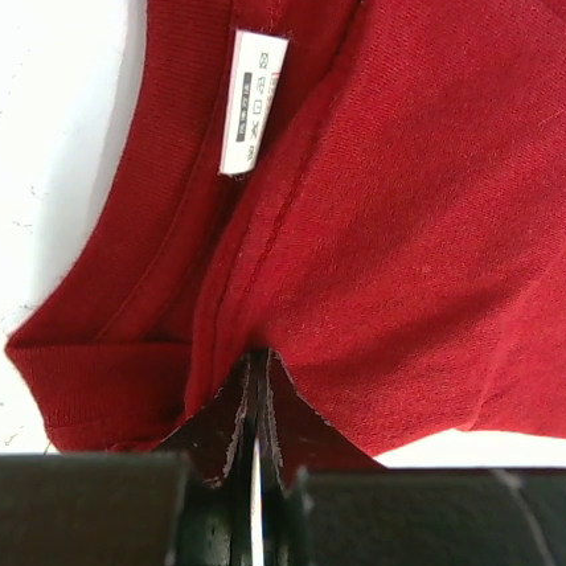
**Is the pinched cloth at 427,220 left or right of the gripper, and by how much?
A) 0.047 metres left B) 0.047 metres right**
B

**How far should the end effector advance along its axis to be level with the pinched cloth at 427,220?
A) 0.026 metres B) 0.038 metres**
A

